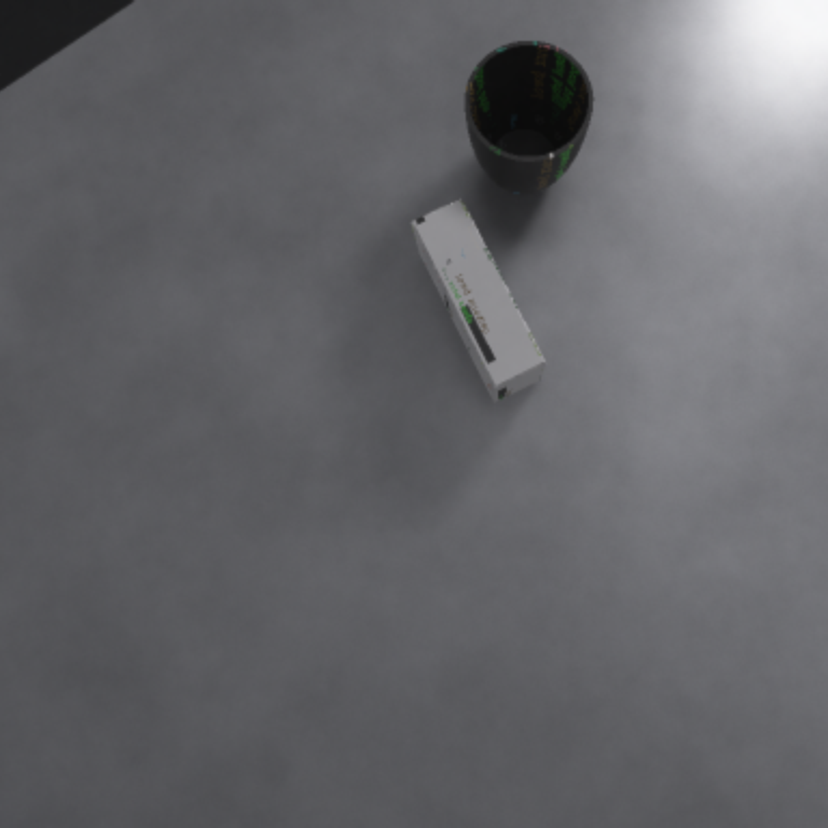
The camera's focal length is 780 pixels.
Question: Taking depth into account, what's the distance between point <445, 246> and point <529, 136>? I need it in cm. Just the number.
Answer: 9.0

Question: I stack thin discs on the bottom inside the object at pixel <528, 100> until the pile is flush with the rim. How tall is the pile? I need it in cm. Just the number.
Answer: 5.5

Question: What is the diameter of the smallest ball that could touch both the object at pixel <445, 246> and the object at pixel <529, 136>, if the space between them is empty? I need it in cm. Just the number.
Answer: 2.0

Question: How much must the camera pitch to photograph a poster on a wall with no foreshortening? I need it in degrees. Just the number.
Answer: 80

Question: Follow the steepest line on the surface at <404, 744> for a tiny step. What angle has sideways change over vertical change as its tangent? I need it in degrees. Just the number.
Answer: 90

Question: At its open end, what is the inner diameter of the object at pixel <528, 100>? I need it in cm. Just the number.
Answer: 5.0

